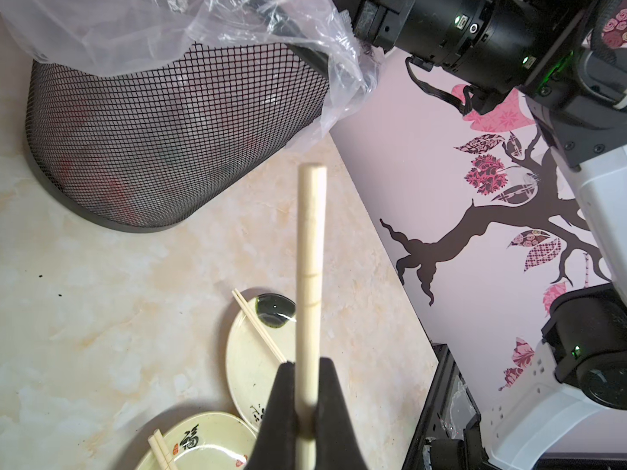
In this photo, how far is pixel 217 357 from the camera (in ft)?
1.08

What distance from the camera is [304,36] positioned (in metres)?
0.14

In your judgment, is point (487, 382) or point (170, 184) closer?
point (170, 184)

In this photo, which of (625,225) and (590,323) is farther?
(590,323)

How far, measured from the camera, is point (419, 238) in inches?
32.47

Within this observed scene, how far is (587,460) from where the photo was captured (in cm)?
72.7

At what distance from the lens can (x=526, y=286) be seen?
71.9cm

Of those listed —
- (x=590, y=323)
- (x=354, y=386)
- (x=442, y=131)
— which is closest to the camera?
(x=590, y=323)

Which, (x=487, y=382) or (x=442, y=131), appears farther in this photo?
(x=487, y=382)

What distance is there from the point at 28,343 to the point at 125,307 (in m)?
0.07

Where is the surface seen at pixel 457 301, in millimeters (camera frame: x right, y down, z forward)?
(380, 162, 807)

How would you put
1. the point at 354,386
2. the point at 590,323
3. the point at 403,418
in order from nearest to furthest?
the point at 590,323 → the point at 354,386 → the point at 403,418

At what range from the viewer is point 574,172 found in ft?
0.76

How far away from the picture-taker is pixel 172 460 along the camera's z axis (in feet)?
0.82

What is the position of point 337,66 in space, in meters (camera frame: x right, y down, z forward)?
(0.013, -0.086, 0.154)

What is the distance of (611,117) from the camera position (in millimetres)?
201

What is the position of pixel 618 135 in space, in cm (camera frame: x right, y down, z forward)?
(21.3, -6.6, 21.1)

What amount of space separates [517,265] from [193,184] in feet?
2.49

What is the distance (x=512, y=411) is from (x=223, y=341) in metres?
0.39

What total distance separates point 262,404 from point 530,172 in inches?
27.86

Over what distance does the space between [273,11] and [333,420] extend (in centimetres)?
14.8

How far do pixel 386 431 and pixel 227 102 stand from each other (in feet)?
1.77

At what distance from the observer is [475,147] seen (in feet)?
2.34
